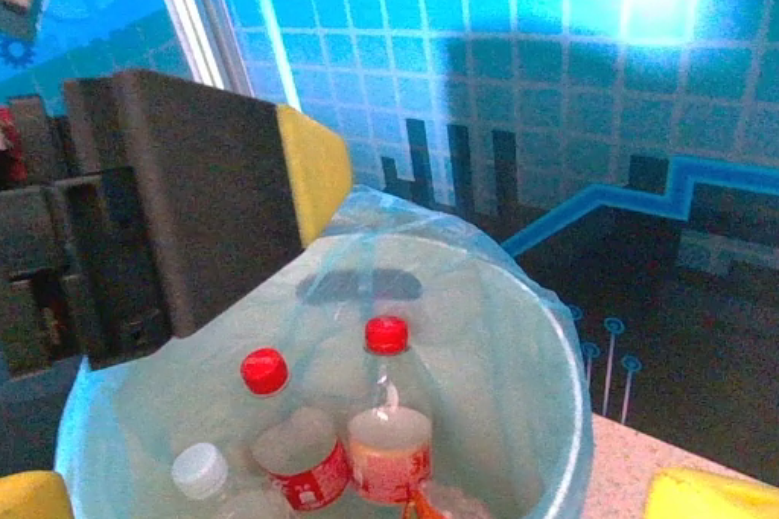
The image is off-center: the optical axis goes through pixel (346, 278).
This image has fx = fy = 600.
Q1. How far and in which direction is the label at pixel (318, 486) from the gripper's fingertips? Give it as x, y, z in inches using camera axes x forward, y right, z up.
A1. 13.4, -0.8, -4.6

